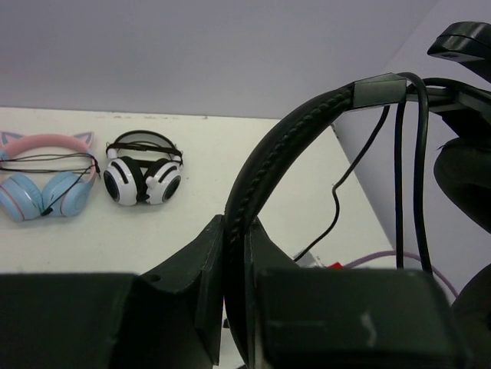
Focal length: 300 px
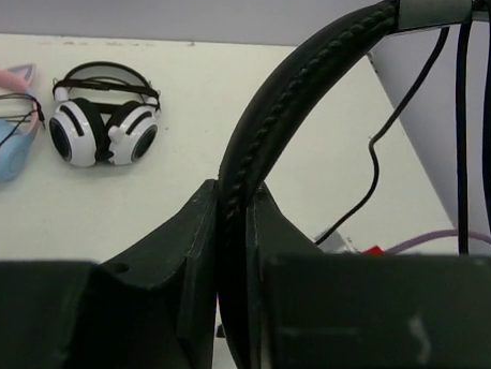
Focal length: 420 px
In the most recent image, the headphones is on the left.
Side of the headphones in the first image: left.
